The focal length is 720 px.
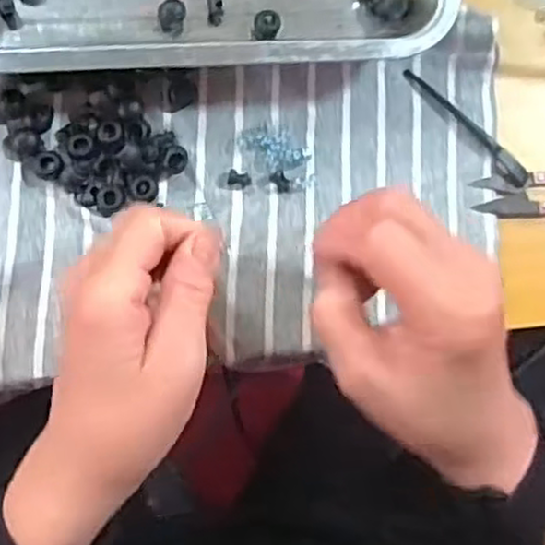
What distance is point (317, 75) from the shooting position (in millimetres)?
394

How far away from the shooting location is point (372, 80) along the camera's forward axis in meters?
0.402

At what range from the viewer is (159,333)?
30.1 cm

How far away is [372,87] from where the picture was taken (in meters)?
0.402

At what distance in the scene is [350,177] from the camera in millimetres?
400

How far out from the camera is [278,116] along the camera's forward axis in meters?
0.390

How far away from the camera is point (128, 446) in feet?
0.990

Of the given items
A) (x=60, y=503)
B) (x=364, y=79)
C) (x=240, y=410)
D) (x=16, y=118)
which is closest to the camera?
(x=60, y=503)

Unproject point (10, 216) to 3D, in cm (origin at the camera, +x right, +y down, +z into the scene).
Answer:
(-13.7, -2.9, 36.2)

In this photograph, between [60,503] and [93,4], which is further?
[93,4]

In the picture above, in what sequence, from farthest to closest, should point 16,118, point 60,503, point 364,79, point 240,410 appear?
point 240,410 > point 364,79 > point 16,118 > point 60,503

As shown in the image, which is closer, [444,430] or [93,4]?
[444,430]

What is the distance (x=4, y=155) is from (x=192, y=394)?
0.530 ft

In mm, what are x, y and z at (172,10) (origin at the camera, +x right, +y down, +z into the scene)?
(-53, -140, 366)

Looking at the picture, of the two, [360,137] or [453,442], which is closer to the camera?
[453,442]

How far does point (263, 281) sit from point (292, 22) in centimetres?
14.3

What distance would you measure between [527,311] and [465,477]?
238 millimetres

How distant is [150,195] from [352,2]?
0.517 feet

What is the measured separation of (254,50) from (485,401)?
0.187 meters

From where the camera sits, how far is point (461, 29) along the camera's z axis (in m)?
0.395

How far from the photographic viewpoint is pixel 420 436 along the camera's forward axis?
12.69 inches

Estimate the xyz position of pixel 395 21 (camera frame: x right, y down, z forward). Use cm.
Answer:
(6.7, -13.9, 39.3)

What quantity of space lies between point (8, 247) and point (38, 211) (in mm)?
24
